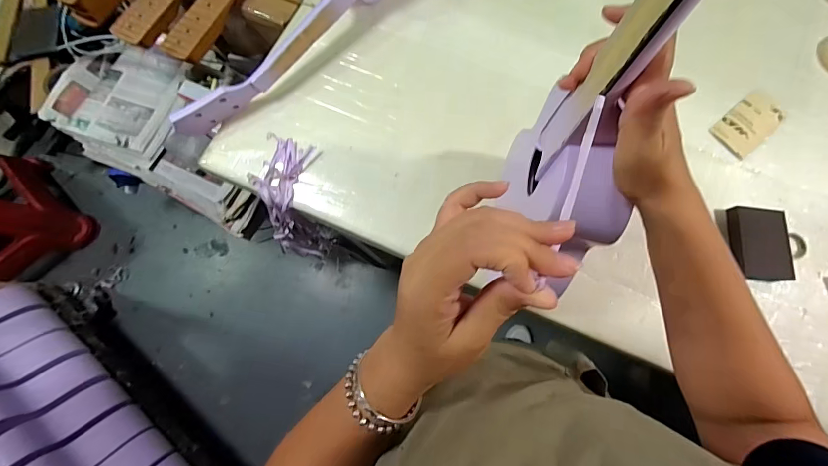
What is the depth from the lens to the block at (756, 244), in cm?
55.7
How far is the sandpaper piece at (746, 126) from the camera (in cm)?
62.1
